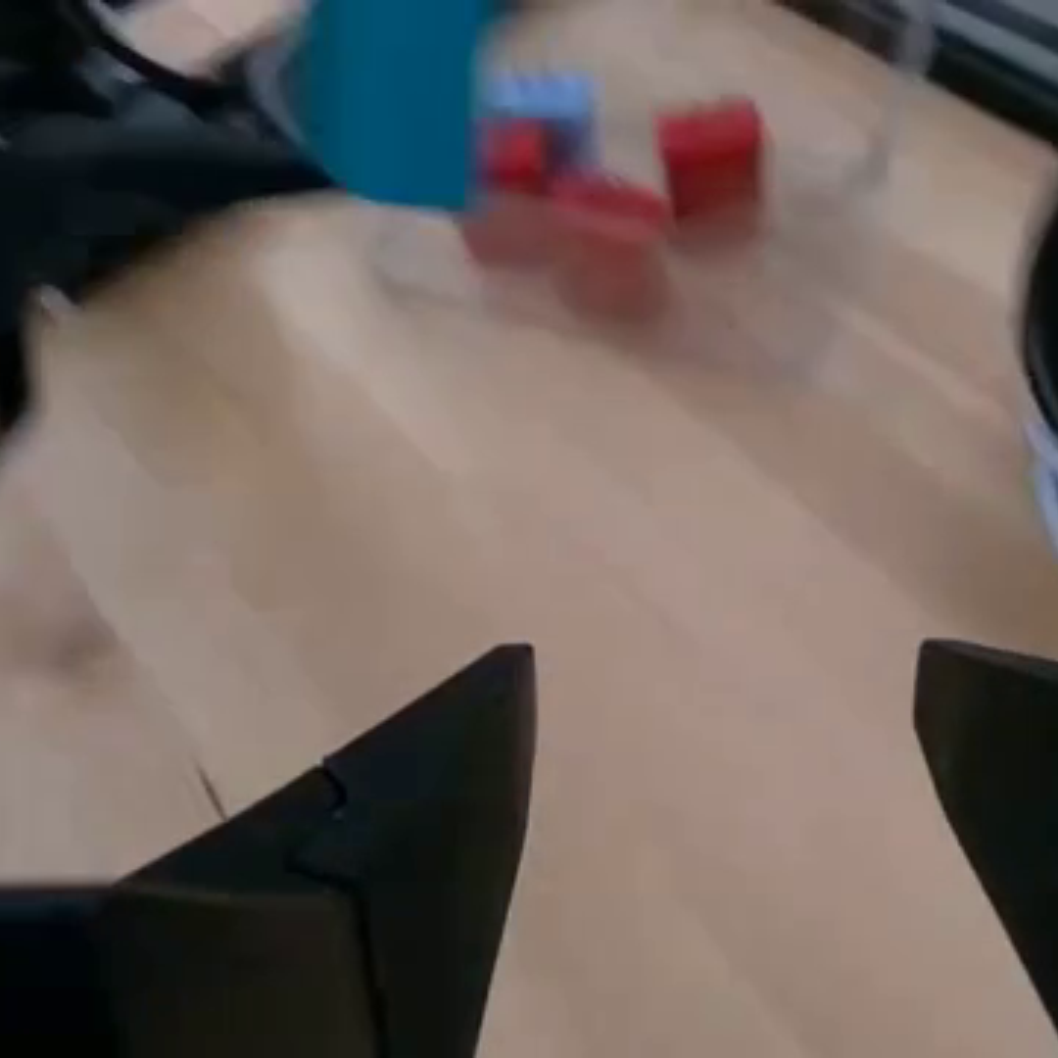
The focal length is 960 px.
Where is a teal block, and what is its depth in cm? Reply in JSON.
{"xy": [395, 98], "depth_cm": 13.5}
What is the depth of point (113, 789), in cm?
35.0
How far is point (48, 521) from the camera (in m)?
0.412
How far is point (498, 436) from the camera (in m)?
0.416
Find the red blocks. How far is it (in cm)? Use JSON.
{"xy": [712, 154], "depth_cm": 41.2}
